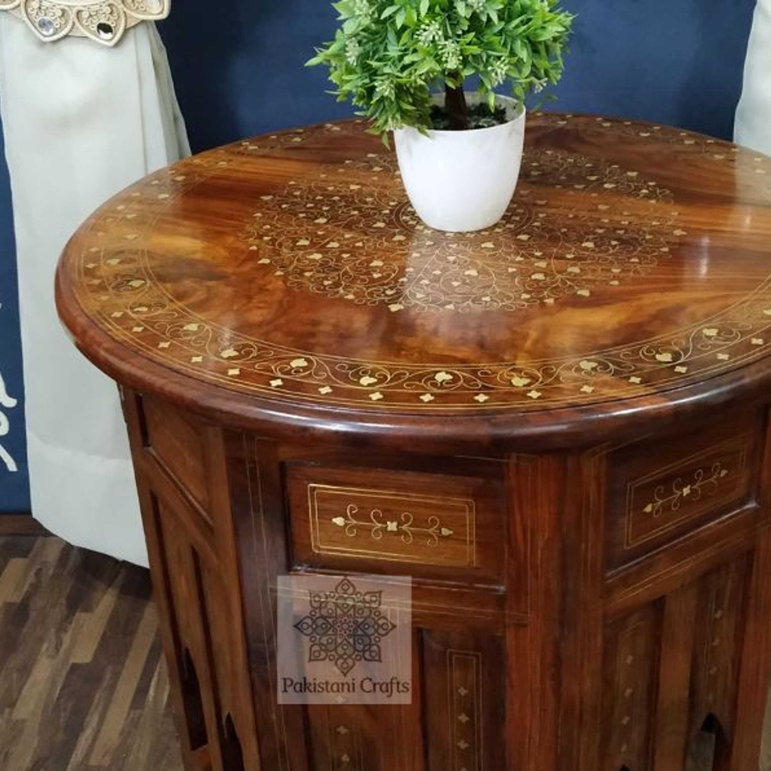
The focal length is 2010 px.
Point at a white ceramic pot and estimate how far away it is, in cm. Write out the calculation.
Position in the image: (463, 171)
Edge pixels: (410, 199), (525, 128)
Span in the image = sqrt((525 - 410)**2 + (199 - 128)**2) = 135 px
Physical span ~ 10.5 cm
Depth = focal length * physical span / span in the image = 2010 * 10.5 / 135 = 156.3 cm
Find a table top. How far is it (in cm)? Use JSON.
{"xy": [467, 313], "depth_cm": 145.7}
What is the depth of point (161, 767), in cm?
195.9
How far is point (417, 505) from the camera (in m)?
1.40
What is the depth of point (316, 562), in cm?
144.7
